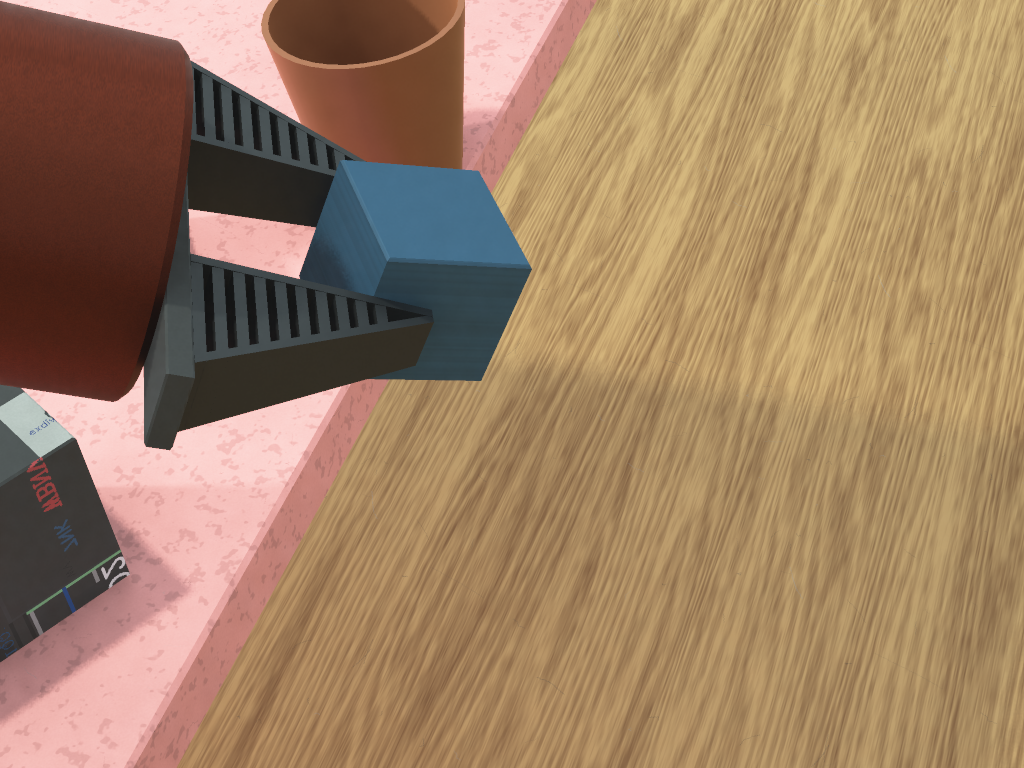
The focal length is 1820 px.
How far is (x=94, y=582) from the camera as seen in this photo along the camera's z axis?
0.66 m

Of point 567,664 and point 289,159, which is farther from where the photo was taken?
point 567,664

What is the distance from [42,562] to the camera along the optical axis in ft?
2.08

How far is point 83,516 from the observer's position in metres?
0.64

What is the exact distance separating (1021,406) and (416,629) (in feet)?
1.92

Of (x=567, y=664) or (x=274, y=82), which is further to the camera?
(x=567, y=664)

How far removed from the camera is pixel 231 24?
939mm

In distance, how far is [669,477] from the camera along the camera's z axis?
5.360ft

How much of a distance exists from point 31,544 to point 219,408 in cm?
26.4

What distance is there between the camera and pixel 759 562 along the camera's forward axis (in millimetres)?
1550

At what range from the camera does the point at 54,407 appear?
74.0 centimetres

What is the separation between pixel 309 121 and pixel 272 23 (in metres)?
0.04

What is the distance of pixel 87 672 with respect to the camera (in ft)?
2.09

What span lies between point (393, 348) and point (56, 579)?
0.28 meters

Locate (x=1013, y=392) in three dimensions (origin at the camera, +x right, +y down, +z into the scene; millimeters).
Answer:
(459, 8, 1661)

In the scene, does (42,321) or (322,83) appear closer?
(42,321)

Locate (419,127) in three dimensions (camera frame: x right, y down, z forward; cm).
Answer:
(-3.9, -10.9, 76.8)
